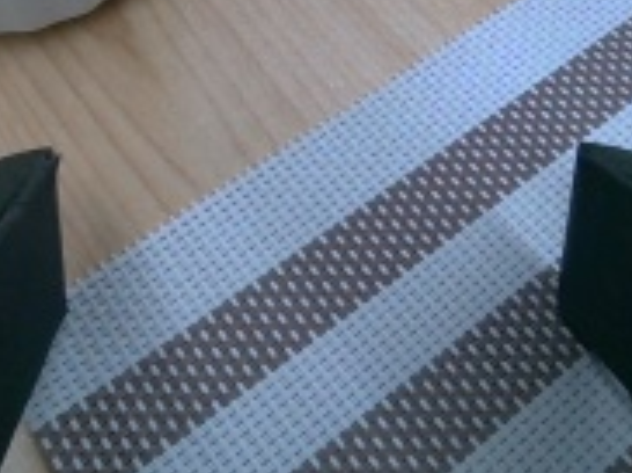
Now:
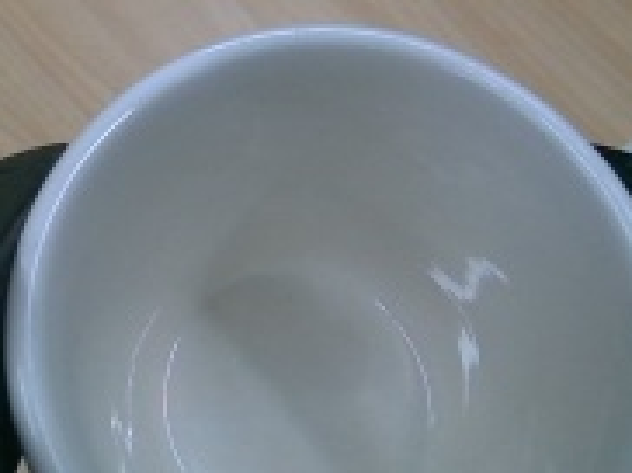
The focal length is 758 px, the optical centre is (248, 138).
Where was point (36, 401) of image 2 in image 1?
moved
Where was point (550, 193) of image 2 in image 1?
out of view
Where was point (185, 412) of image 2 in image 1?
out of view
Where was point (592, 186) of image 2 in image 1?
moved
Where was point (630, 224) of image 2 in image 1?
moved
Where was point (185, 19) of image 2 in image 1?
out of view
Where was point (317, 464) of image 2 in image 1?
out of view
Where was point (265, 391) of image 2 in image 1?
out of view
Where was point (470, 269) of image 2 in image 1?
out of view
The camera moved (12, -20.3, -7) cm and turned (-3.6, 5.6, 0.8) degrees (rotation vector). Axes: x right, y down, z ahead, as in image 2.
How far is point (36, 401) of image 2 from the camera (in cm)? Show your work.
Same point in image 1: it moved, so can't triangulate
Estimated depth ~ 7.0 cm
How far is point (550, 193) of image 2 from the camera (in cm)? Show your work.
Same point in image 1: out of view, so can't triangulate
Estimated depth ~ 8.2 cm
